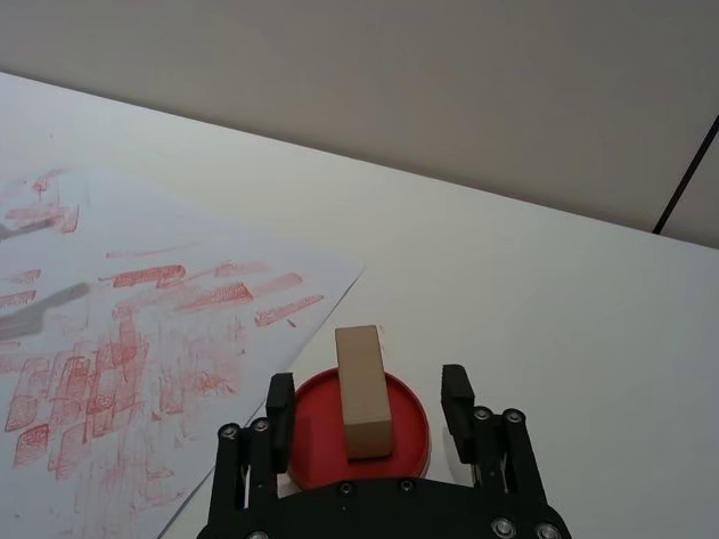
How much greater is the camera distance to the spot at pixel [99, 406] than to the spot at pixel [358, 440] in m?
Along the viewing axis, the spot at pixel [99, 406] lies beyond the spot at pixel [358, 440] by 0.03 metres.
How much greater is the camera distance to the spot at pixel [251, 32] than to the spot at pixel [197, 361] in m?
Along the viewing axis, the spot at pixel [251, 32] lies beyond the spot at pixel [197, 361] by 0.14 metres.
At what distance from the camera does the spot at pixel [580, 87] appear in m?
The spot at pixel [580, 87] has a depth from the camera of 0.30 metres.
